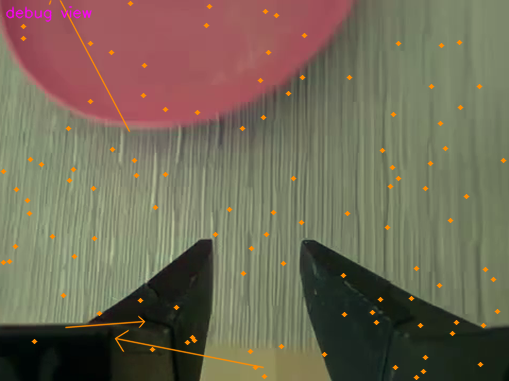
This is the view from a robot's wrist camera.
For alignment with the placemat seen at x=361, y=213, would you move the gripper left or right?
right
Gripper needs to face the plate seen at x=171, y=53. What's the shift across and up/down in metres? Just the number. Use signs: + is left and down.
0.039, -0.063
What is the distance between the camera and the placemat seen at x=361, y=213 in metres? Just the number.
0.149
